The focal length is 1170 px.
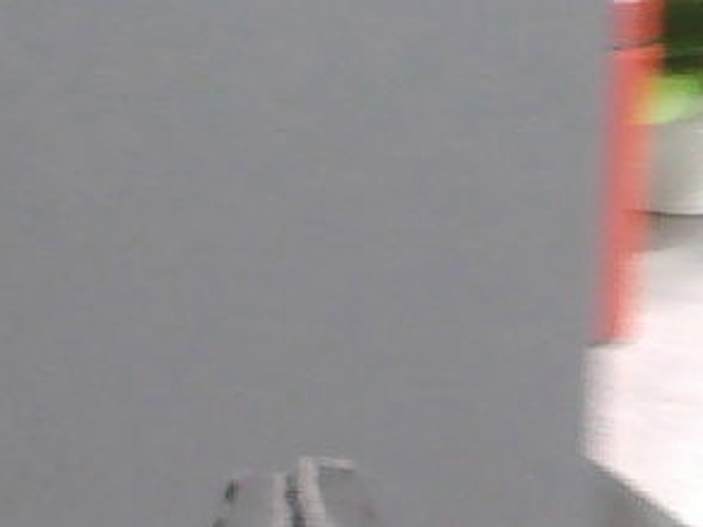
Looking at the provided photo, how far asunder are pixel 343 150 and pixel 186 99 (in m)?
0.050

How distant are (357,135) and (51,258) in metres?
0.093

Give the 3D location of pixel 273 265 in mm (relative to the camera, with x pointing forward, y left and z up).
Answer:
(339, 23, -1)

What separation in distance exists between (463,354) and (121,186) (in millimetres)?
128

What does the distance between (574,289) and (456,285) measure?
0.158ft

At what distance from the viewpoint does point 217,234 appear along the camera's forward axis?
1.072 feet

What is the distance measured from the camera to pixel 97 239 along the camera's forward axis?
12.23 inches

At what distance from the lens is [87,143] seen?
301mm

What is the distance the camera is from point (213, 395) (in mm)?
341

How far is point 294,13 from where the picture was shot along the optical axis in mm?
316

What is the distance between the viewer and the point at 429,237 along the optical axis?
360mm

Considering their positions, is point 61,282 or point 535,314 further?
point 535,314

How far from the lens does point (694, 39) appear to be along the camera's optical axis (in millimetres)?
883

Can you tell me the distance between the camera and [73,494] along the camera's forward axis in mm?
331

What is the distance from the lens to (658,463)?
2.183 ft

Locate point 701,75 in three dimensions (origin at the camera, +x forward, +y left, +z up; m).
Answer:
(0.890, -0.260, 0.140)

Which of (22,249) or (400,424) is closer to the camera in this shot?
(22,249)

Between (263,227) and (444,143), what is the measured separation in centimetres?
6.1

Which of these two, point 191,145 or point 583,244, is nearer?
point 191,145

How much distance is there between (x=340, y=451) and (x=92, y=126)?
133 millimetres

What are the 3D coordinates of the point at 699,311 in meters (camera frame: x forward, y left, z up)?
(0.837, -0.241, -0.033)
